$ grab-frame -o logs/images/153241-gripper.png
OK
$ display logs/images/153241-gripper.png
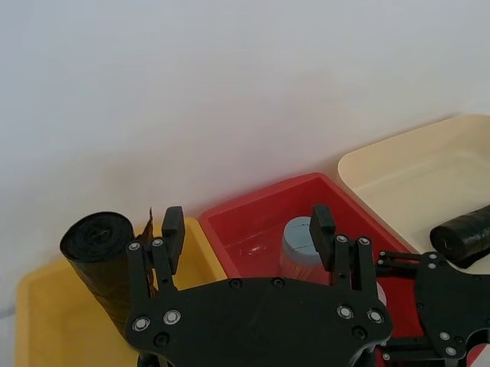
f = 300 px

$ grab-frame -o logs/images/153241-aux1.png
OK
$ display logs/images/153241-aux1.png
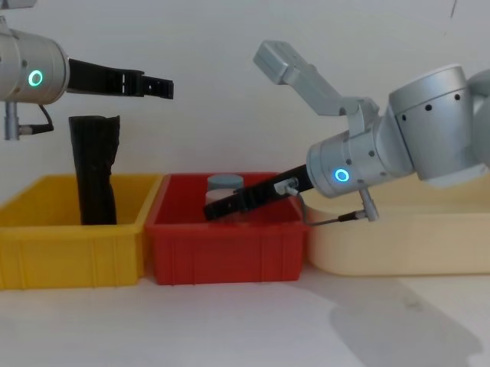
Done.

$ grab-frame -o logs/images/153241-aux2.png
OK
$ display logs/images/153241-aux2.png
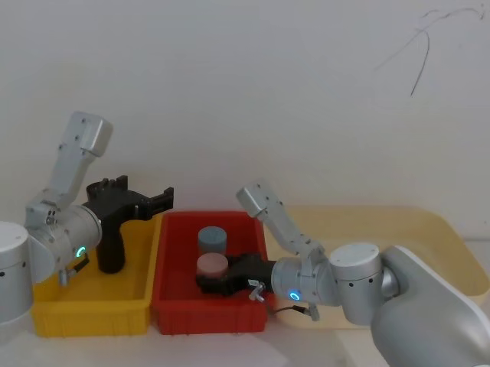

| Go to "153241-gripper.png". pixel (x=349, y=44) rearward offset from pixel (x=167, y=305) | 0.236 m. |
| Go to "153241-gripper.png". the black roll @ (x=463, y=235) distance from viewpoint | 0.388 m. |
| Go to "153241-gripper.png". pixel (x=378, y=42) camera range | 0.364 m. |
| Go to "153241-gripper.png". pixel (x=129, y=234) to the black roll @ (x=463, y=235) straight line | 0.409 m. |
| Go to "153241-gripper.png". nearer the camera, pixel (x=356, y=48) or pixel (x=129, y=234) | Pixel (x=129, y=234). |
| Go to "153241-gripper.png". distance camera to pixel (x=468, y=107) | 0.551 m. |
